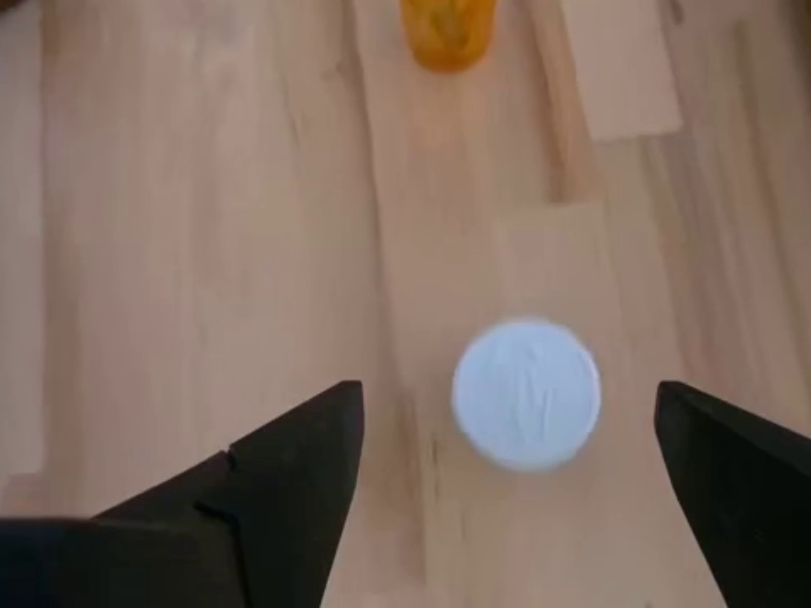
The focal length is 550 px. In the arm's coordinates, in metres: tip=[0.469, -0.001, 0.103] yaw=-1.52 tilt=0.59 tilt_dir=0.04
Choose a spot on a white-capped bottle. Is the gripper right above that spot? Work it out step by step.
White-capped bottle: at (526, 394)
Going straight down, the gripper lands at: (504, 408)
Gap right in the image ≈ 0.005 m
Gap up in the image ≈ 0.003 m
Image right, in the arm's axes = (cos(yaw), sin(yaw)) = (cos(-1.52), sin(-1.52)) = (0.051, -0.999)
Image up, in the arm's axes = (-sin(yaw), cos(yaw)) = (0.999, 0.051)
Move = gap right × image right + gap up × image up = 0.005 × (0.051, -0.999) + 0.003 × (0.999, 0.051) = (0.003, -0.005) m
New position = tip + move = (0.469, -0.001) + (0.003, -0.005) = (0.472, -0.006) m
Distance to move = √(0.003² + (-0.005)²) = 0.006 m
Lined up (within 0.02 m)? 0.006 < 0.02, so yes
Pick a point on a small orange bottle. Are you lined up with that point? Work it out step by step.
Small orange bottle: at (446, 31)
Going straight down, the gripper lands at: (504, 408)
Gap right in the image ≈ -0.017 m
Gap up in the image ≈ 0.146 m
Image right, in the arm's axes = (cos(yaw), sin(yaw)) = (cos(-1.52), sin(-1.52)) = (0.051, -0.999)
Image up, in the arm's axes = (-sin(yaw), cos(yaw)) = (0.999, 0.051)
Move = gap right × image right + gap up × image up = -0.017 × (0.051, -0.999) + 0.146 × (0.999, 0.051) = (0.145, 0.024) m
New position = tip + move = (0.469, -0.001) + (0.145, 0.024) = (0.614, 0.023) m
Distance to move = √(0.145² + 0.024²) = 0.147 m
Lined up (within 0.02 m)? 0.147 ≥ 0.02, so no
